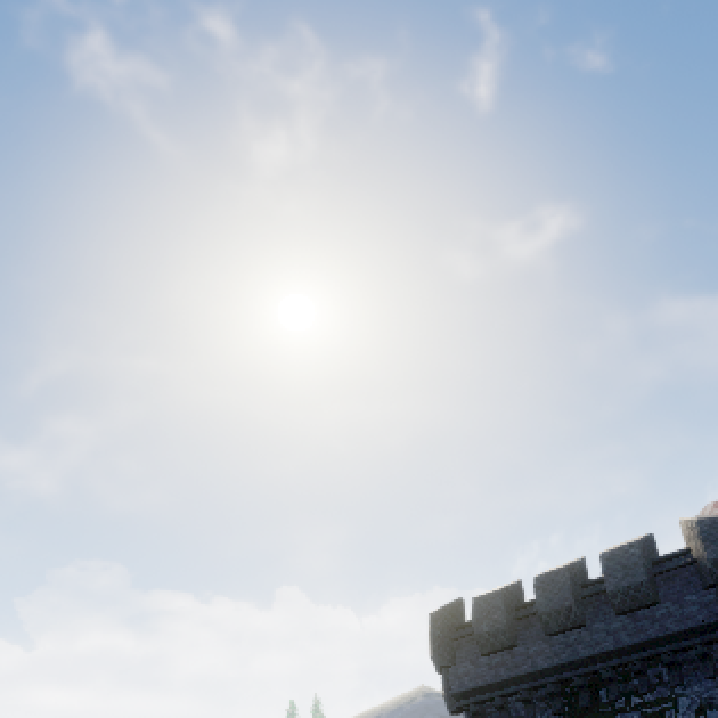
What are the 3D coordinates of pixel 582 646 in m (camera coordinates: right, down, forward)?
(6.73, 8.71, 20.36)

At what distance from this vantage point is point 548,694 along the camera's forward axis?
20.8 meters

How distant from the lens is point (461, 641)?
23.9 metres

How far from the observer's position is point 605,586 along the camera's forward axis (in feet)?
65.7

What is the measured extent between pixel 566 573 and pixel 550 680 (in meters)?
3.22

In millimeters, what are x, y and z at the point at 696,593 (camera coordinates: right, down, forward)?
(9327, 6607, 18339)

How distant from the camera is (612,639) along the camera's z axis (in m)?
19.7

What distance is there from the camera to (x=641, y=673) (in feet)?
62.2

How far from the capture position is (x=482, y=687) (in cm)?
2250

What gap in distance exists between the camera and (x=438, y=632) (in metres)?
24.3

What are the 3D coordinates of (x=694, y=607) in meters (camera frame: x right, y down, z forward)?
(9.22, 6.95, 18.25)

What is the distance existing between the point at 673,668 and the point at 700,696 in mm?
977

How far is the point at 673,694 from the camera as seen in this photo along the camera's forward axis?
59.8 ft

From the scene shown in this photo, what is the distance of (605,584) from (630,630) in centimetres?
143

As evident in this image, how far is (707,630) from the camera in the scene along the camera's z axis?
700 inches
